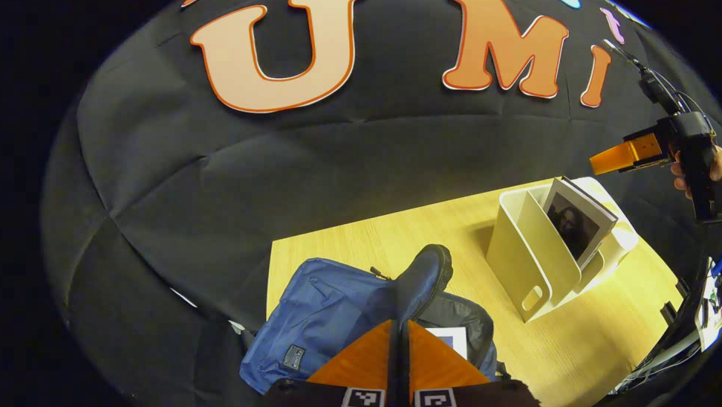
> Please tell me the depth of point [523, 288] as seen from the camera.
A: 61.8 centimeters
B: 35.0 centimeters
B
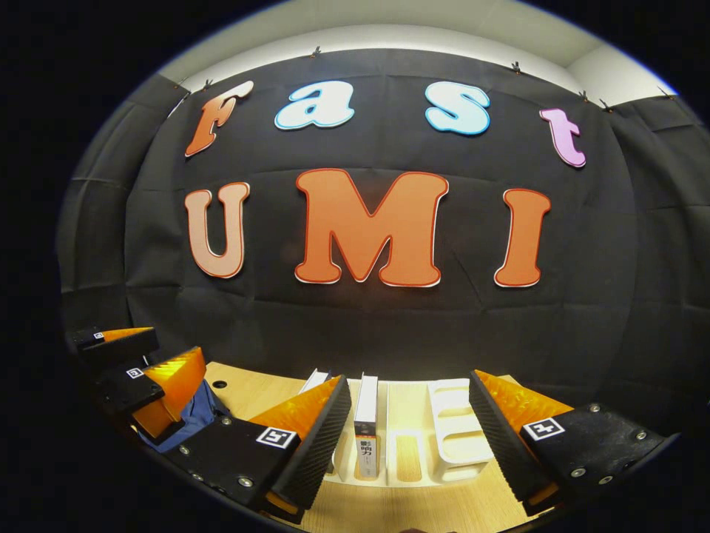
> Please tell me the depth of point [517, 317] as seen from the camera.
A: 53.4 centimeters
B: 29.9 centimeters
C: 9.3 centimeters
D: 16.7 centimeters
A
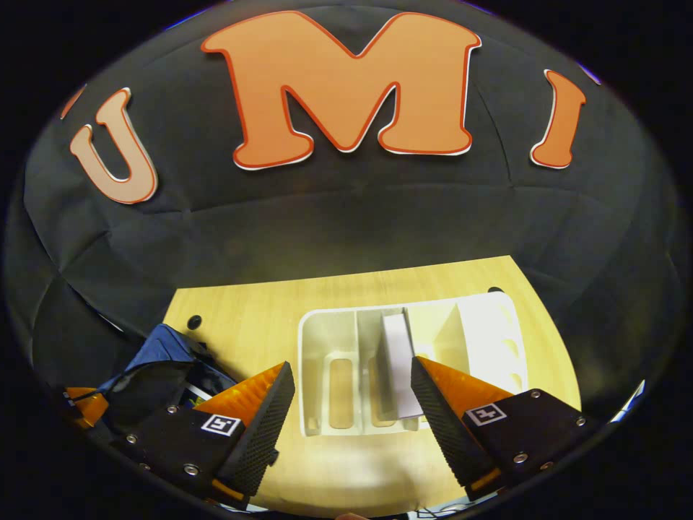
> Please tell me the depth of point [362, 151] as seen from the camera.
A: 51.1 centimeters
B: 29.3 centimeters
B
